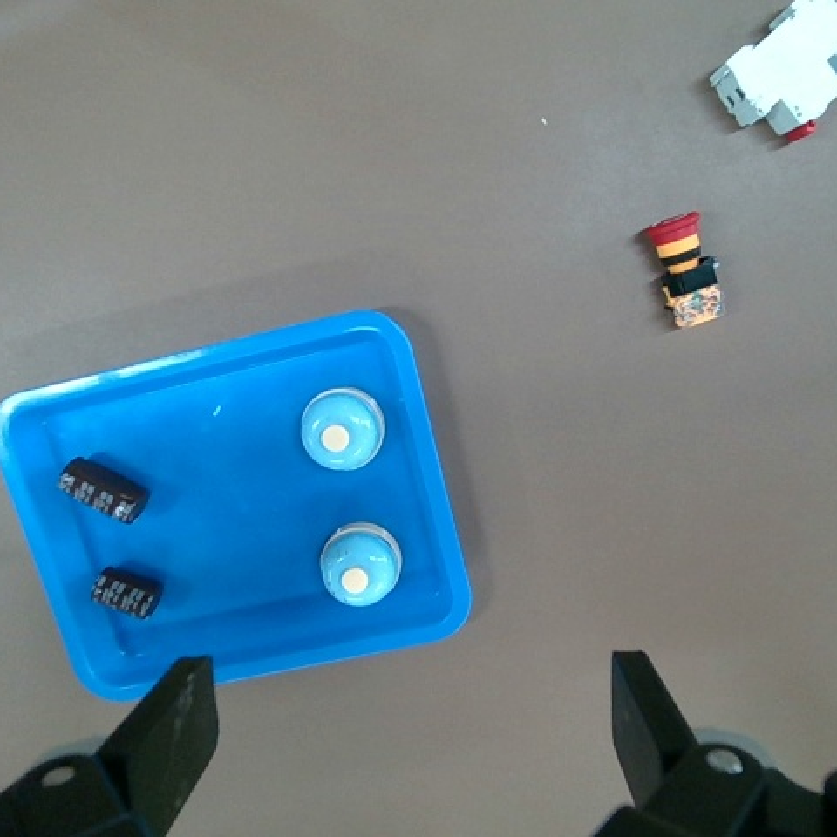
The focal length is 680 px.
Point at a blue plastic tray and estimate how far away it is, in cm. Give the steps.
Position in the image: (199, 426)
Edges: (36, 563), (438, 465)
Size in pixels = √((438 − 36)² + (563 − 465)²) = 414 px
Physical size ≈ 32.5 cm
Depth = focal length × physical size ÷ size in pixels = 680 × 32.5 ÷ 414 = 53.4 cm
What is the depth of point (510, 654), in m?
0.564
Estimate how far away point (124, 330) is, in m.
0.522
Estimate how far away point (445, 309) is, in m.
0.512
